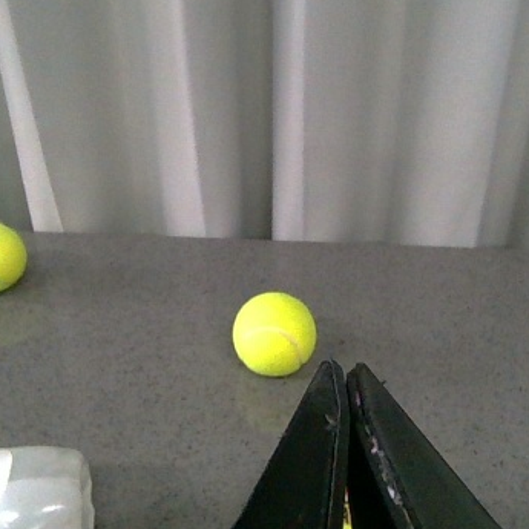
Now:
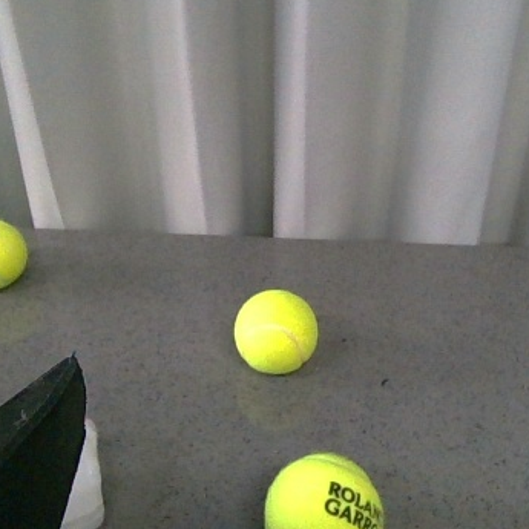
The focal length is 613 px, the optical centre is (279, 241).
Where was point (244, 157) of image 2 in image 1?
[243, 159]
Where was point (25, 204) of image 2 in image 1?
[24, 208]
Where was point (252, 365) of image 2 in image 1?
[250, 367]
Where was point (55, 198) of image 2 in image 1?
[55, 201]
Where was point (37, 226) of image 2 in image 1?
[36, 229]
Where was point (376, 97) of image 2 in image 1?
[374, 100]
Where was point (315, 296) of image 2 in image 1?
[313, 298]
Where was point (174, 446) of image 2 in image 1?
[172, 449]
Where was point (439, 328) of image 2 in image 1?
[437, 330]
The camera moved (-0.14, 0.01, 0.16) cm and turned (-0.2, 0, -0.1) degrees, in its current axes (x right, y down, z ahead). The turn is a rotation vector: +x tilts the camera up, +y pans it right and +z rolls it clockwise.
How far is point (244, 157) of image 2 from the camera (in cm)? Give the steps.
Same point in image 1: (243, 159)
Lens distortion: small
Corrected for the turn = (243, 159) rotated by (0.2, 0, 0.1) degrees = (243, 157)
Disparity in x = 243 - 244 = -1 px, too small to triangulate
Depth by eye ~ 68.3 cm
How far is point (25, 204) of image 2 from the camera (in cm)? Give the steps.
Same point in image 1: (24, 208)
Lens distortion: small
Corrected for the turn = (24, 208) rotated by (0.2, 0, 0.1) degrees = (24, 205)
Disparity in x = 24 - 25 = -1 px, too small to triangulate
Depth by eye ~ 72.3 cm
